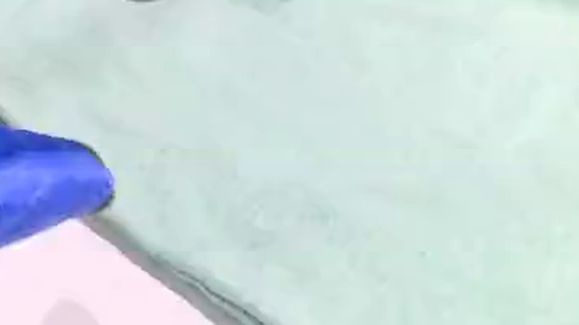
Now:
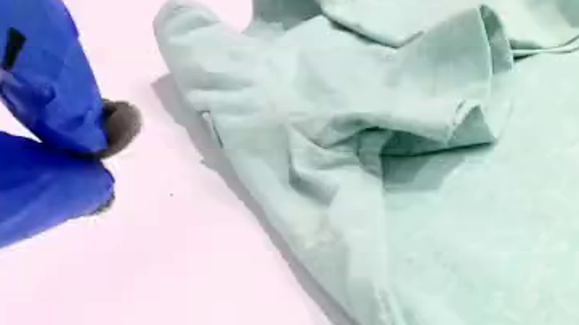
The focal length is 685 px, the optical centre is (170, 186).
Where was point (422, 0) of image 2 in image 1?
out of view
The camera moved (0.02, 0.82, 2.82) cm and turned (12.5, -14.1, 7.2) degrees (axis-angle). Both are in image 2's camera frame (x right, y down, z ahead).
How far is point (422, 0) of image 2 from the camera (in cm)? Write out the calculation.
In image 1: out of view, so can't triangulate
Depth: about 28.7 cm
